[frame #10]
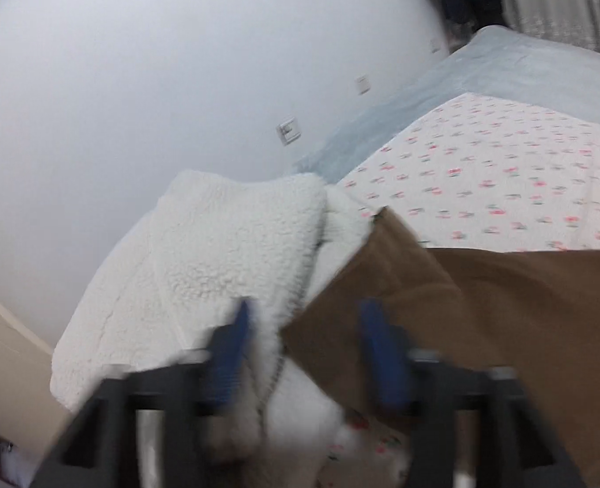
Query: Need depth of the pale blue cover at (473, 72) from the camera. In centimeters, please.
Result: 39.4
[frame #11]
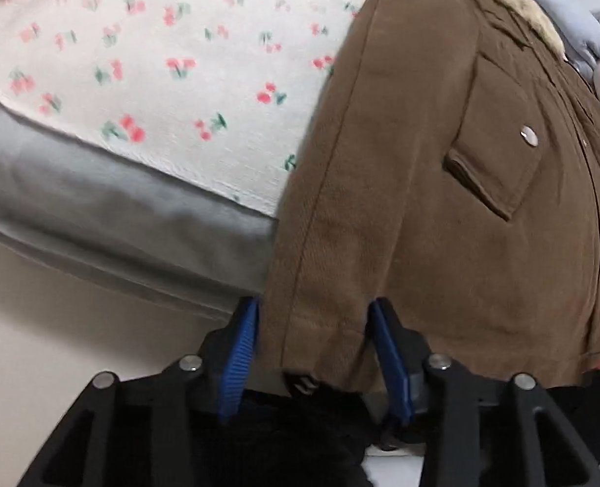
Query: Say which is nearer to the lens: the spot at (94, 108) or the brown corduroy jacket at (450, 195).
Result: spot at (94, 108)
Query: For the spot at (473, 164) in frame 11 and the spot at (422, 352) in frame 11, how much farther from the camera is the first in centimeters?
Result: 5.1
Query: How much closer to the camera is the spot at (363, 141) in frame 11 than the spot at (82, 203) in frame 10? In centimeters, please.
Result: 58.2
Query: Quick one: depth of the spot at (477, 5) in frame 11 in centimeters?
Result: 20.8
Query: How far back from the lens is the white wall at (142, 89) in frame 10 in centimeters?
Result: 67.7
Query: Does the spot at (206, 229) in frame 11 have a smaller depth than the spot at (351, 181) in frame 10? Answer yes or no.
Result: Yes.
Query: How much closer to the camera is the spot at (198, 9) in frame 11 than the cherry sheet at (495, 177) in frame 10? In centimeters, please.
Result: 8.4
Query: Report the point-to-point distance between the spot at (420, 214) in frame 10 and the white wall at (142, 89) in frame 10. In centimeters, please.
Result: 91.6
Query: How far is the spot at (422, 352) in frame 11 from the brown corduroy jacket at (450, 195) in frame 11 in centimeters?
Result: 7.9
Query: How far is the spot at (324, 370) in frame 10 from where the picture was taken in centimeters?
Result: 10.8
